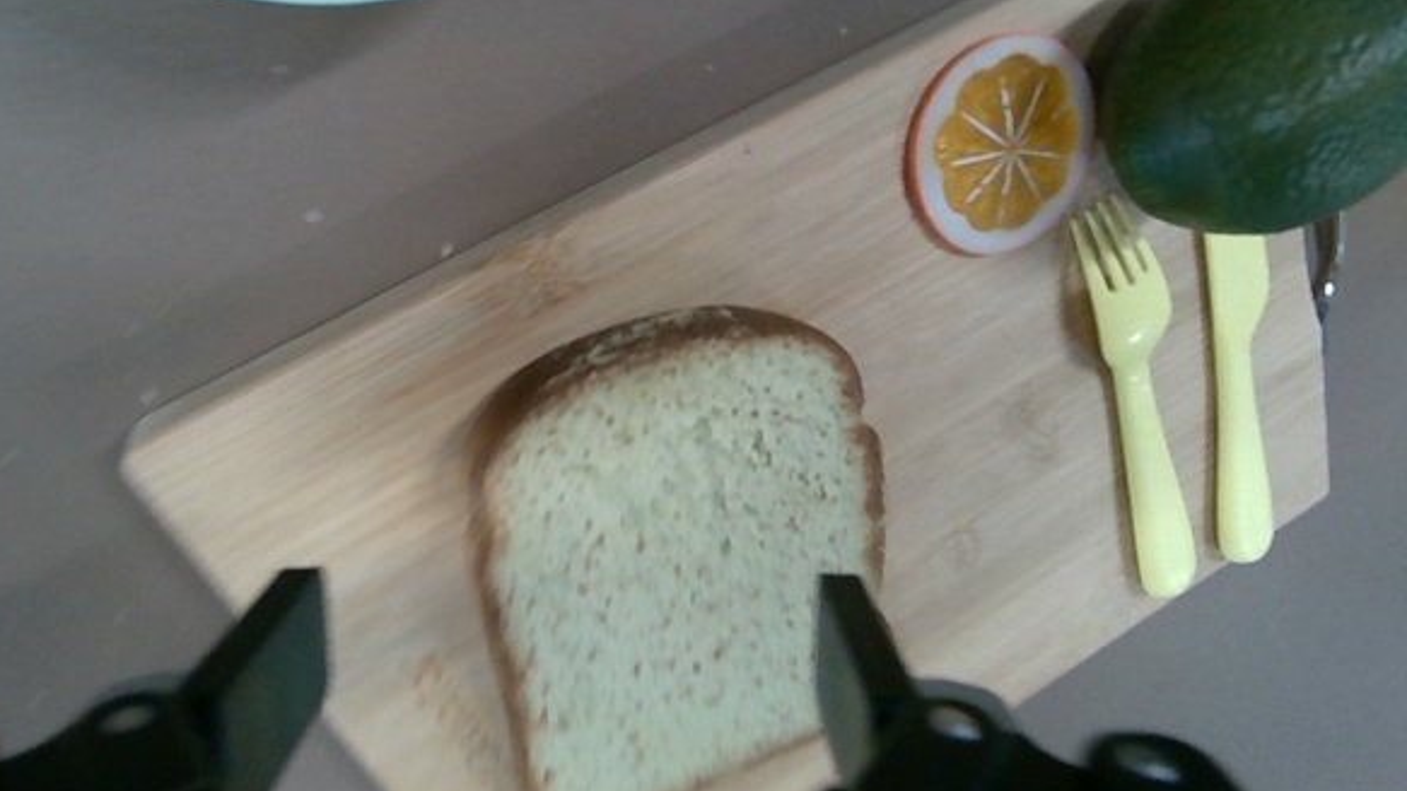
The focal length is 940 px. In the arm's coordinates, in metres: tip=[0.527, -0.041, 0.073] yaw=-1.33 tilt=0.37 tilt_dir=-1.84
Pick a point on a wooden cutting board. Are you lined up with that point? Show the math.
Wooden cutting board: pixel (587, 273)
Spot straight below the gripper: (515, 465)
Offset right in the picture ≈ 0.023 m
Offset up in the picture ≈ 0.038 m
Picture right, in the arm's axes = (cos(yaw), sin(yaw)) = (cos(-1.33), sin(-1.33)) = (0.238, -0.971)
Picture up, in the arm's axes = (-sin(yaw), cos(yaw)) = (0.971, 0.238)
Move = offset right * picture right + offset up * picture up = 0.023 * (0.238, -0.971) + 0.038 * (0.971, 0.238) = (0.042, -0.013) m
Goal = tip + move = (0.527, -0.041) + (0.042, -0.013) = (0.569, -0.054) m
Length of the move = sqrt(0.042^2 + (-0.013)^2) = 0.044 m
Lined up (within 0.02 m)? 0.044 >= 0.02, so no
